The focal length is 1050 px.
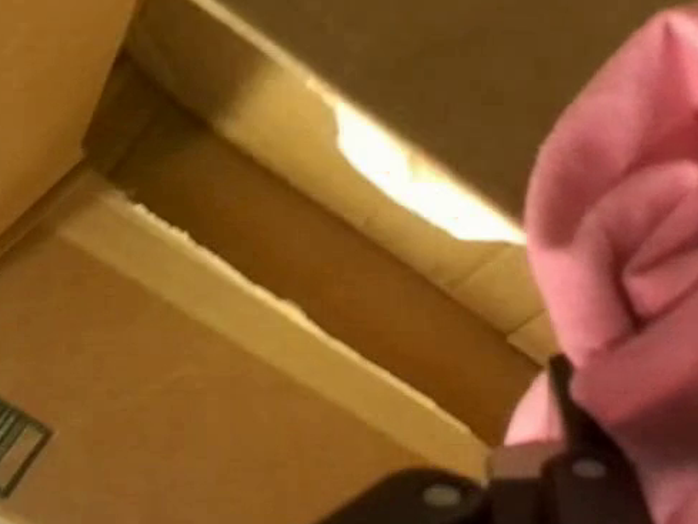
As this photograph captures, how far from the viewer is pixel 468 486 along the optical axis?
12.1cm

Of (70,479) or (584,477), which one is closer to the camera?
(584,477)

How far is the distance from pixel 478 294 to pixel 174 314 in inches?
7.49

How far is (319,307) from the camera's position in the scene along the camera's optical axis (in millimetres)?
603

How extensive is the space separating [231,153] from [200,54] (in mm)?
65

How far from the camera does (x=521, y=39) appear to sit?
0.761ft

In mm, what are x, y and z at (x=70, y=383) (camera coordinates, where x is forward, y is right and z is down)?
(516, -133, 59)

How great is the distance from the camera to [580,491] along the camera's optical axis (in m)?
0.120

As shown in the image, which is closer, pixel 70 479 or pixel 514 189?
pixel 514 189

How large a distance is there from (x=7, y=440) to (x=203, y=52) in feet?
0.752

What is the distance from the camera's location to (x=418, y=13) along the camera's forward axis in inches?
8.67

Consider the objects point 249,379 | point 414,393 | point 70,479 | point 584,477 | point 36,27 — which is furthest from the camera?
point 414,393

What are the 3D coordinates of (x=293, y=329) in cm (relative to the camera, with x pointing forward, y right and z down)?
(57.5, -3.0, 3.7)

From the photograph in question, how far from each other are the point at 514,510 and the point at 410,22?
12.3cm

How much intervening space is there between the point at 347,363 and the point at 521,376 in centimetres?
13.1

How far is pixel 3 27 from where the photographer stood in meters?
0.339

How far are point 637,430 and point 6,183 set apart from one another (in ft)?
1.273

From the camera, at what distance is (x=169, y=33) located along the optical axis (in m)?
0.583

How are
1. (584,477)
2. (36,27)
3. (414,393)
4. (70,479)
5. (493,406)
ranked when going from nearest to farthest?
(584,477) → (36,27) → (70,479) → (414,393) → (493,406)

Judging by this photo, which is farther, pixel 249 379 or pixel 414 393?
pixel 414 393

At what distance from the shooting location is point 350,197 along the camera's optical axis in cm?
62.4

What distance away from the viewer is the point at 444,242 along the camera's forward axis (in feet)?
2.025

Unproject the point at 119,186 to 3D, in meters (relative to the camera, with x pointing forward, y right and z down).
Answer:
(0.577, -0.122, -0.041)
